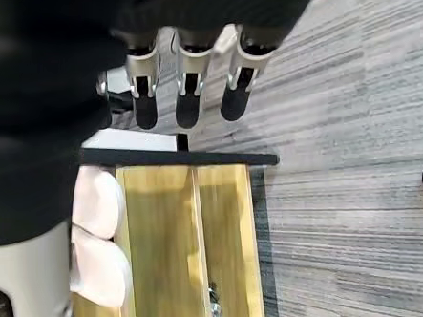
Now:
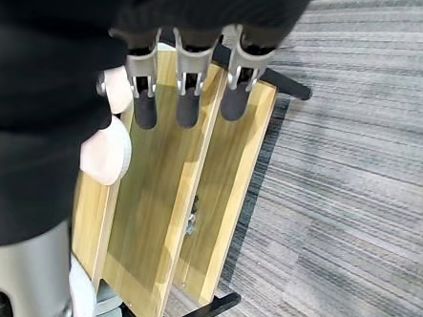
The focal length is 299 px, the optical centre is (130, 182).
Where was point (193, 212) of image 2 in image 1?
[215, 301]
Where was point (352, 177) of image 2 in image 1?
[351, 219]
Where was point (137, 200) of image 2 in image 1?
[154, 306]
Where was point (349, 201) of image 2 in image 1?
[360, 243]
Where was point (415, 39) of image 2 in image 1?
[343, 91]
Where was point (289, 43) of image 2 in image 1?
[243, 124]
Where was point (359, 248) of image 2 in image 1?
[394, 288]
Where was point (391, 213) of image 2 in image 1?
[405, 242]
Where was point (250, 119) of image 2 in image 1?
[235, 195]
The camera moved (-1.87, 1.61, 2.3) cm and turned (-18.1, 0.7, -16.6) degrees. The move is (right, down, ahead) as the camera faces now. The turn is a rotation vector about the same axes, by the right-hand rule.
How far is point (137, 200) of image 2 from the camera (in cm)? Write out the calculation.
Same point in image 1: (154, 306)
Lens distortion: small
With the camera's turn undone = (154, 306) rotated by (18.1, -0.7, 16.6) degrees = (128, 207)
Parallax in x = 128 - 137 = -9 px, too small to triangulate
Depth ≈ 62.6 cm
